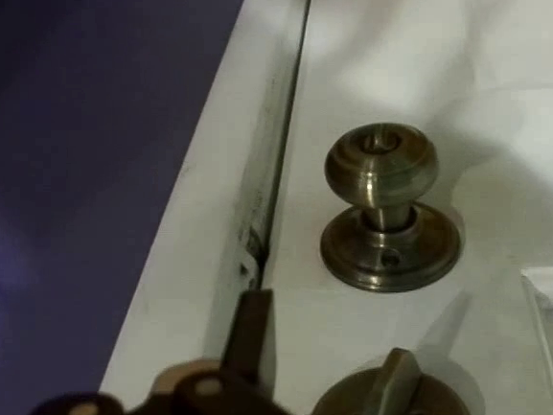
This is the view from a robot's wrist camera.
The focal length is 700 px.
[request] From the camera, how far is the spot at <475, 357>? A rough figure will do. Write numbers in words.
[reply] Twenty-eight centimetres
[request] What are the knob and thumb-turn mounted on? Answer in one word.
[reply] door
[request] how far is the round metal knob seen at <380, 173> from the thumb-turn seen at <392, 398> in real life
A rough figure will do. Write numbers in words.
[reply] Ten centimetres
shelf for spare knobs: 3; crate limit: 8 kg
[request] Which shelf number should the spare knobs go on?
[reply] shelf 3
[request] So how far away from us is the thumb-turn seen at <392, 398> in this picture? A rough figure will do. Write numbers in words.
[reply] Twenty-four centimetres
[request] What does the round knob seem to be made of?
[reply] brass-coloured metal
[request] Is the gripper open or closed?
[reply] can't tell from this view
